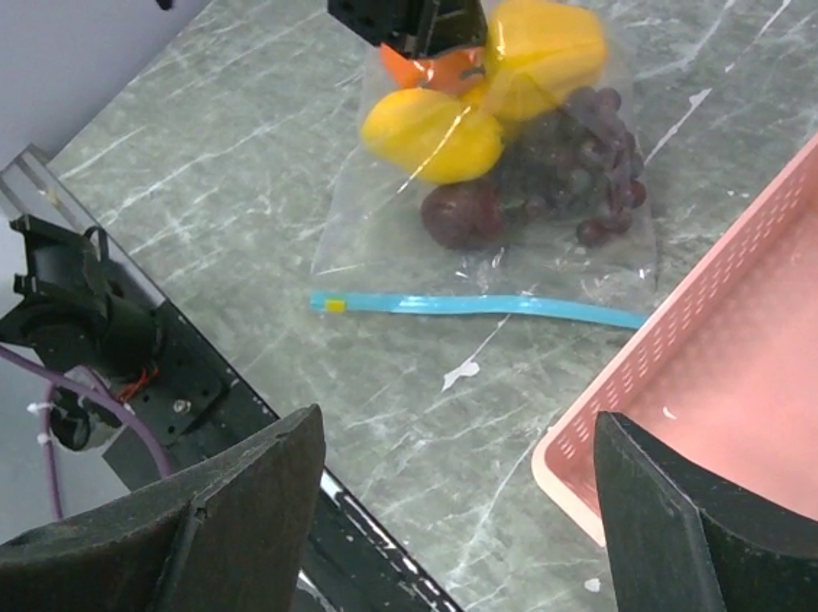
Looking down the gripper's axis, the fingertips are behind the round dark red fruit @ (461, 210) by 29.6 centimetres.
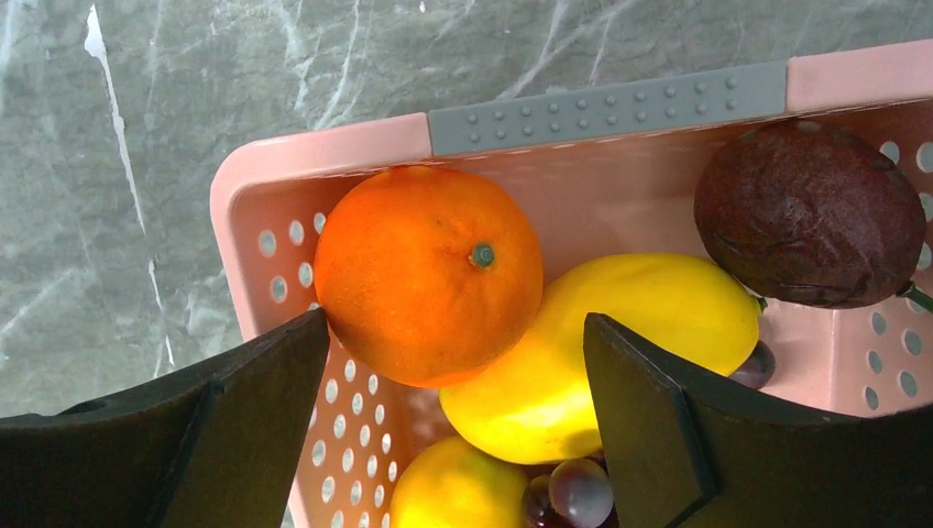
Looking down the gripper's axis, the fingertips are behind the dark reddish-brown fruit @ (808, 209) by 1.5 centimetres.
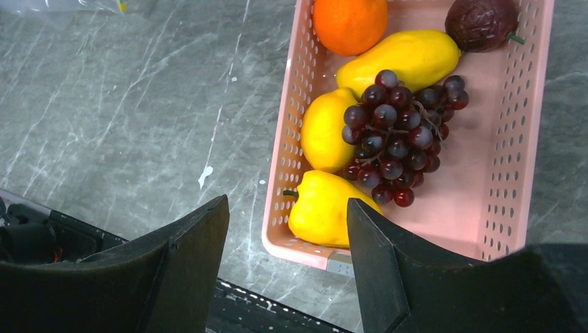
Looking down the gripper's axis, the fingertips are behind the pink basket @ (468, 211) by 8.0 centimetres.
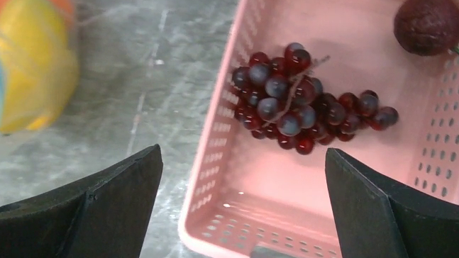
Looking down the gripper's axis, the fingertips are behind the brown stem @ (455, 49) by 14.2 centimetres.
